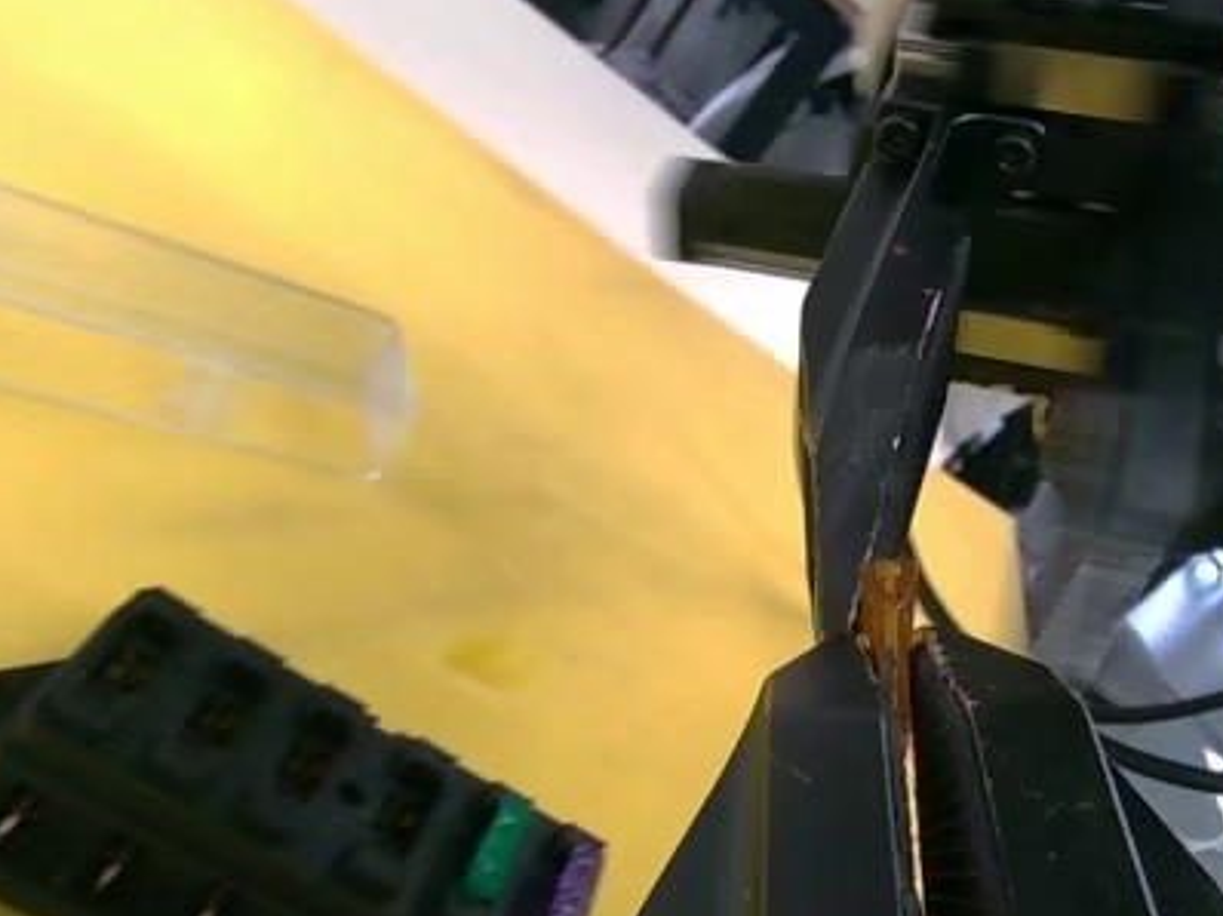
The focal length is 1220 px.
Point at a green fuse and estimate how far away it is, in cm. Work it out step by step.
Position in the image: (483, 880)
Opposite edges: (474, 900), (523, 801)
Size in the image = sqrt((523 - 474)**2 + (900 - 801)**2) = 110 px
Real size ~ 1.8 cm
Depth = focal length * real size / size in the image = 1220 * 1.8 / 110 = 20.0 cm
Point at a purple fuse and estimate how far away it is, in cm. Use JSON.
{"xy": [579, 874], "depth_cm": 19.4}
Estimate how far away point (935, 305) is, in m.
0.136
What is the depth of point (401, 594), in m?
0.256
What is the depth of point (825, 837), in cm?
6.7
